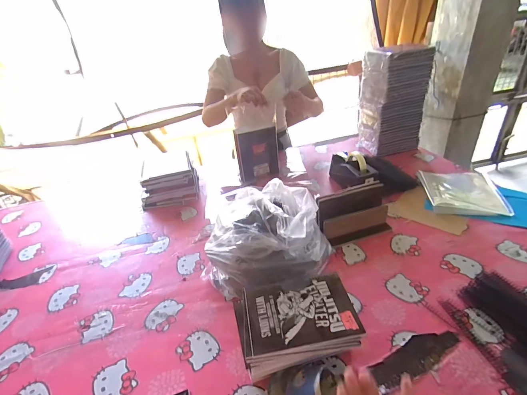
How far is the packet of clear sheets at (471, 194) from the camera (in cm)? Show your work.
Opposite edges: (417, 173), (513, 214)
True size ≈ 33.6 cm
Size in the image = √((513 - 417)² + (214 - 173)²) = 104 px
Focal length ≈ 290 px
Depth = focal length · true size / size in the image = 290 · 33.6 / 104 = 93.7 cm
